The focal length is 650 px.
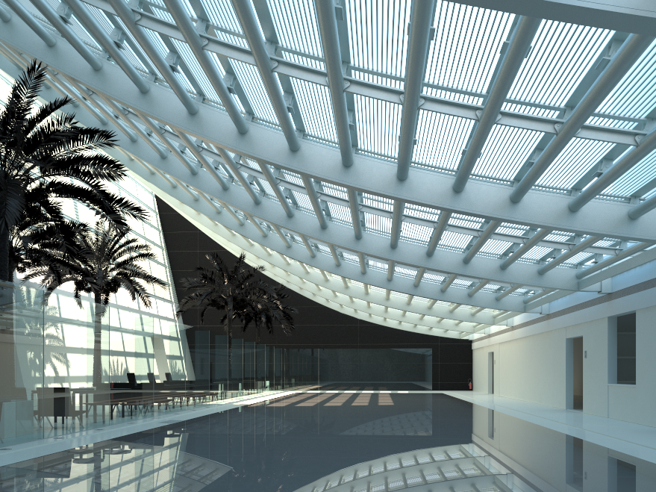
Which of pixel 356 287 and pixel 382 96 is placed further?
pixel 356 287

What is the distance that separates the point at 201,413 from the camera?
61.2 feet

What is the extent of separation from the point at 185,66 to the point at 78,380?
6.26 metres

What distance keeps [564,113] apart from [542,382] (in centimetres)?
1702

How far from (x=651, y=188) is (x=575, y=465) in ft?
15.7

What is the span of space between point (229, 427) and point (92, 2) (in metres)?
8.61

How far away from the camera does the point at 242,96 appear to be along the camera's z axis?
1123 centimetres

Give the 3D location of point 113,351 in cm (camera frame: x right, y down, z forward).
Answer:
(-481, 234, 1440)

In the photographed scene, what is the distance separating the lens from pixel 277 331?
42106 mm

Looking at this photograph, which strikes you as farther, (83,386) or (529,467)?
(83,386)

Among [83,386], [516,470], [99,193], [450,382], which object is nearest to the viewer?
[516,470]

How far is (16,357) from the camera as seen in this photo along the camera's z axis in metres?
10.5

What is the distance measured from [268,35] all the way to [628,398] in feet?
39.3

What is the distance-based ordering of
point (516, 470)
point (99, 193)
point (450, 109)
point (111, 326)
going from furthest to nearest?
point (111, 326) → point (99, 193) → point (450, 109) → point (516, 470)

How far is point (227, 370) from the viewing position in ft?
82.3

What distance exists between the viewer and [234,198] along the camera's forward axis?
1797 centimetres

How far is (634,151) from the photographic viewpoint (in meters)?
8.40

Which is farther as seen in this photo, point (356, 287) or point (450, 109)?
point (356, 287)

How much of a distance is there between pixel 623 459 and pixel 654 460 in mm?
390

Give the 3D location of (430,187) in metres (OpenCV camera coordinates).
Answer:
(1.72, -0.95, 11.36)

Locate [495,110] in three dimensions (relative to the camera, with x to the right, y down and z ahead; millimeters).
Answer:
(1927, -1519, 7967)

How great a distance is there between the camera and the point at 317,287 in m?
34.5

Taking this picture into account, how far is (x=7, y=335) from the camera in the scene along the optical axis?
10.3m
